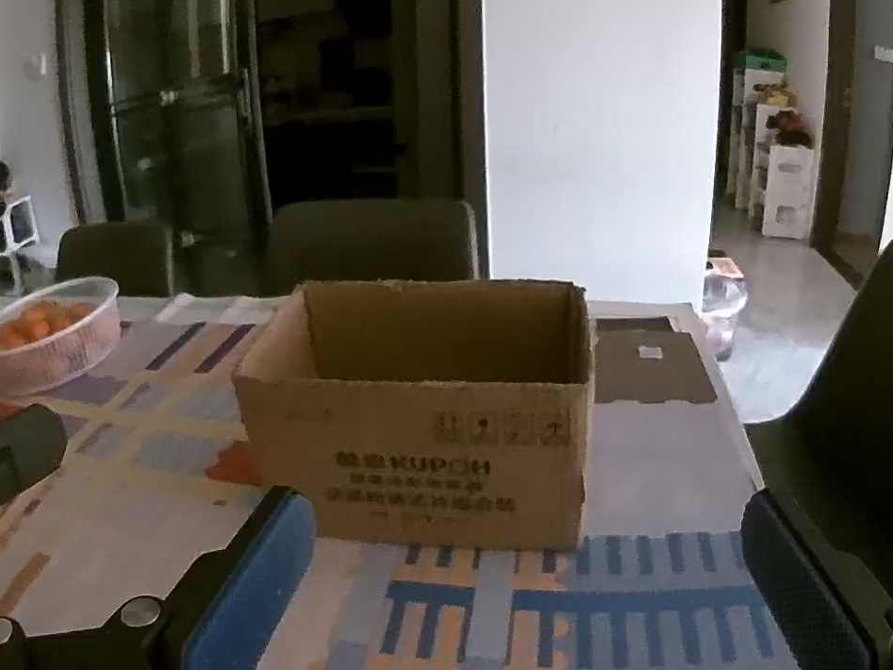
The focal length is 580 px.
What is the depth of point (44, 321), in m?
0.601
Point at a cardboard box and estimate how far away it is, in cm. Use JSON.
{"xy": [427, 413], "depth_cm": 34.1}
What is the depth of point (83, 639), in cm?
5.9
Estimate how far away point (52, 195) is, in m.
1.644
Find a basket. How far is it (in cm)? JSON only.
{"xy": [40, 366], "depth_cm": 56.3}
